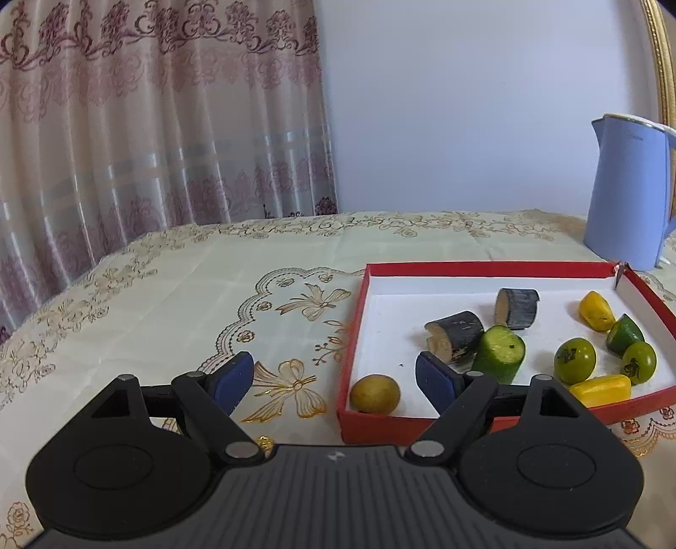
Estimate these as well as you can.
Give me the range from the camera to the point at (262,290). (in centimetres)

Estimated at 36.6 centimetres.

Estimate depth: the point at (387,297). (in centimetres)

32.3 centimetres.

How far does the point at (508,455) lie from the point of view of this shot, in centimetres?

Estimated at 5.3 centimetres.

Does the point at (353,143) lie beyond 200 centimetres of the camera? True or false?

false

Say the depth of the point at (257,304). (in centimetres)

34.0 centimetres or so.

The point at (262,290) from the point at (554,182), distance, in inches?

Roughly 43.8 inches.

